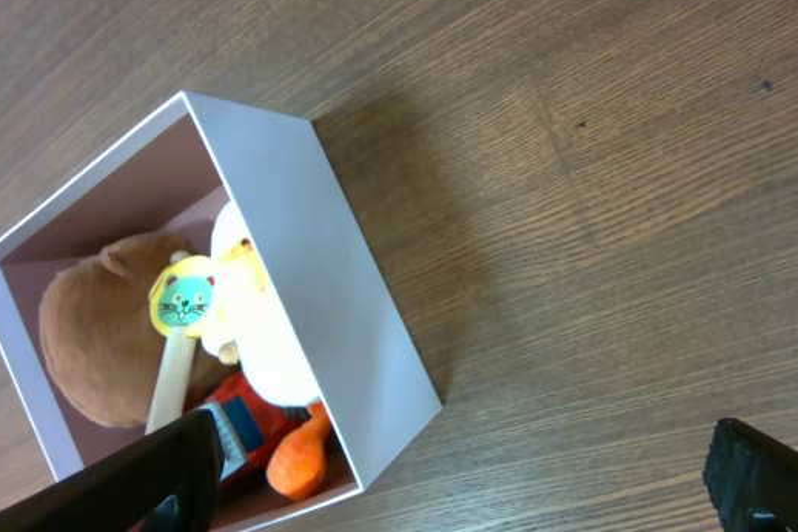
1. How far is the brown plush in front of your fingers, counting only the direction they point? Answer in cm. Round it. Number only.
15
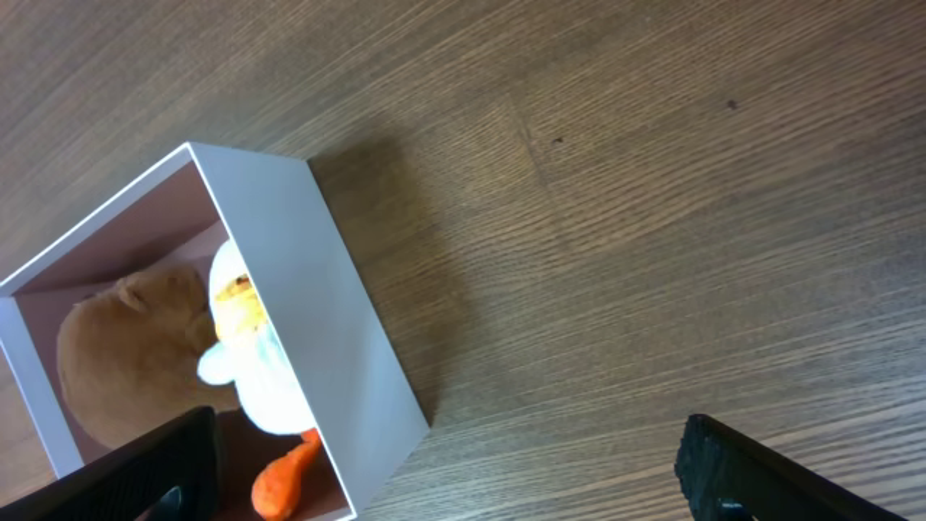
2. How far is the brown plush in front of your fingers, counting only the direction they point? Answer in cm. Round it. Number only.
16
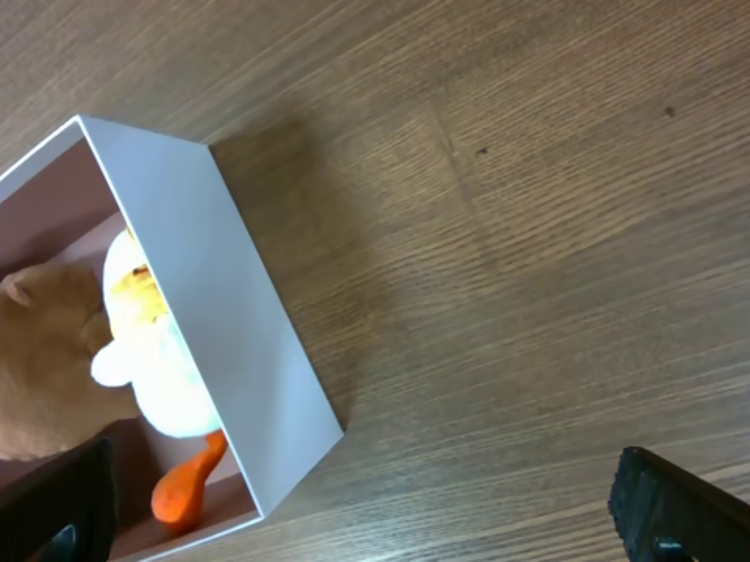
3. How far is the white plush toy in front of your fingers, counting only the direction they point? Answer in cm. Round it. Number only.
14
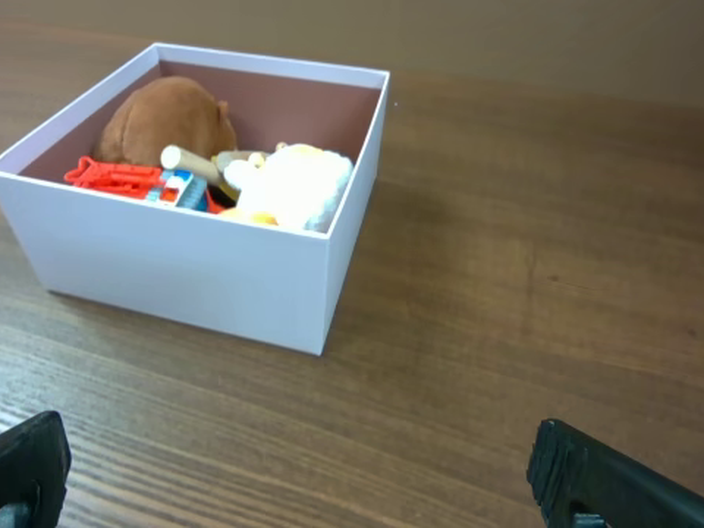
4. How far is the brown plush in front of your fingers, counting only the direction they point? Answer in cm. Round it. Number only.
26
